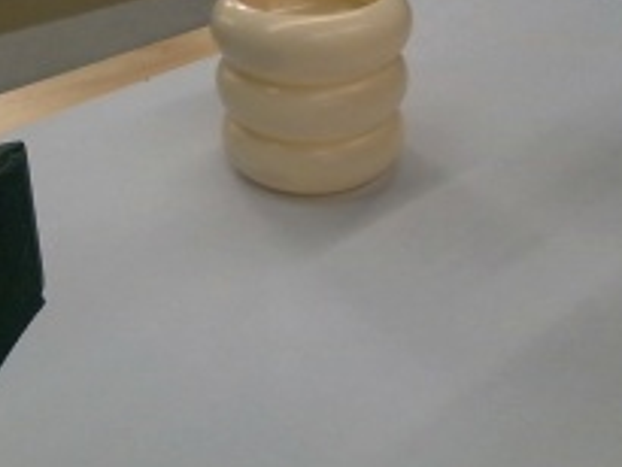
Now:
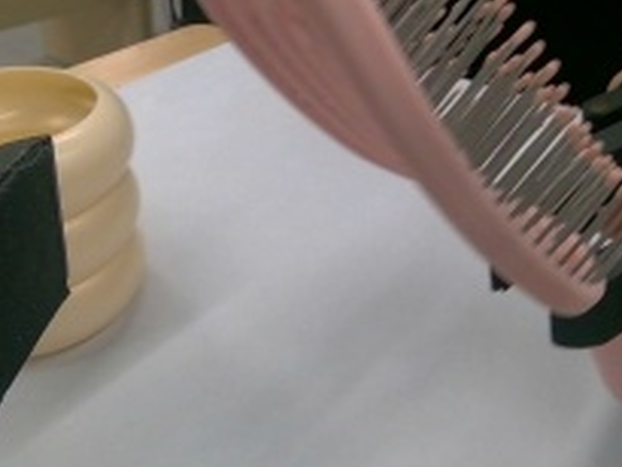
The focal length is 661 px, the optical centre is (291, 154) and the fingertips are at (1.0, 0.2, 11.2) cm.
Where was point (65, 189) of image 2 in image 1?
[345, 57]
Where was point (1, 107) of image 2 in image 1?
out of view
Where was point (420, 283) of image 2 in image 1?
out of view
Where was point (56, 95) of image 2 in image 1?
out of view
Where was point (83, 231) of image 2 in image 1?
[360, 95]
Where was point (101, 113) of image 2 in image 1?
[388, 1]
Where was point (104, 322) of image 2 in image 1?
[369, 178]
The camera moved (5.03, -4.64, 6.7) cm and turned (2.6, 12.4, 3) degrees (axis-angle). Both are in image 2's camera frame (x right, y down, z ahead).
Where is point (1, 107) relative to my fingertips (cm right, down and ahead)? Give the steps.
Match in image 1: out of view, so can't triangulate
Depth by eye ≈ 30.4 cm
Right of the camera = (x − centre x) × depth / focal length = (1 − 291) × 30.4 / 661 = -13.3 cm
Down from the camera = (y − centre y) × depth / focal length = (107 − 154) × 30.4 / 661 = -2.2 cm
Offset = (right, down, depth) − fingertips = (-13.3, -2.2, 30.4) − (1.0, 0.2, 11.2) = (-14.3, -2.4, 19.2) cm
Between the fingers? no
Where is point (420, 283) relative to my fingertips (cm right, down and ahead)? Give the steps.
Match in image 1: out of view, so can't triangulate
Depth by eye ≈ 33.3 cm
Right of the camera = (x − centre x) × depth / focal length = (420 − 291) × 33.3 / 661 = 6.5 cm
Down from the camera = (y − centre y) × depth / focal length = (283 − 154) × 33.3 / 661 = 6.5 cm
Offset = (right, down, depth) − fingertips = (6.5, 6.5, 33.3) − (1.0, 0.2, 11.2) = (5.5, 6.3, 22.1) cm
Between the fingers? no
